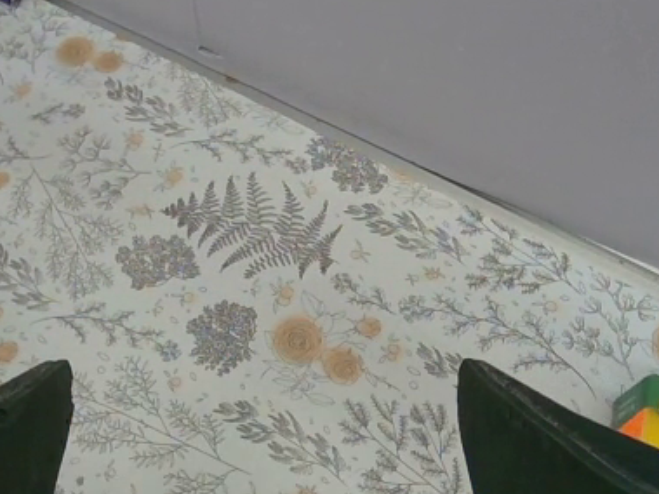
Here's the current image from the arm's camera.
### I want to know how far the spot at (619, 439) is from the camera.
roughly 102 mm

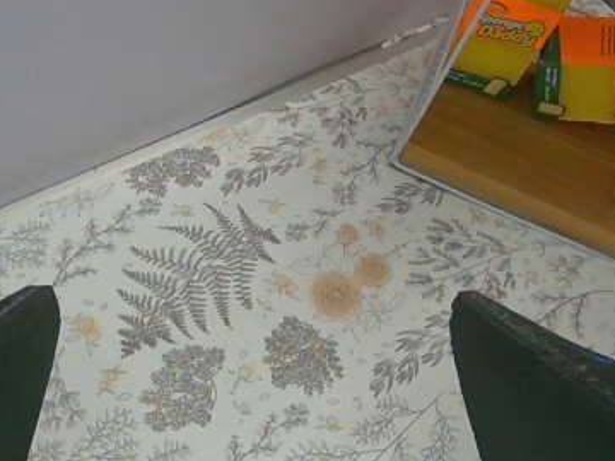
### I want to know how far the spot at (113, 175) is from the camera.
roughly 487 mm

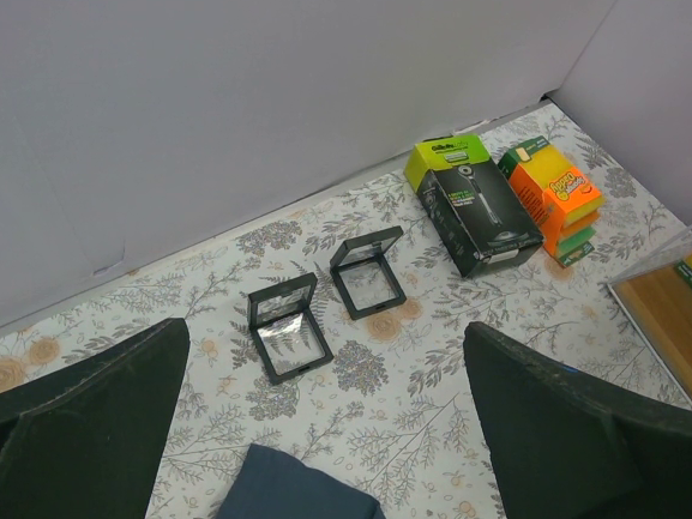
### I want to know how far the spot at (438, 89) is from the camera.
roughly 539 mm

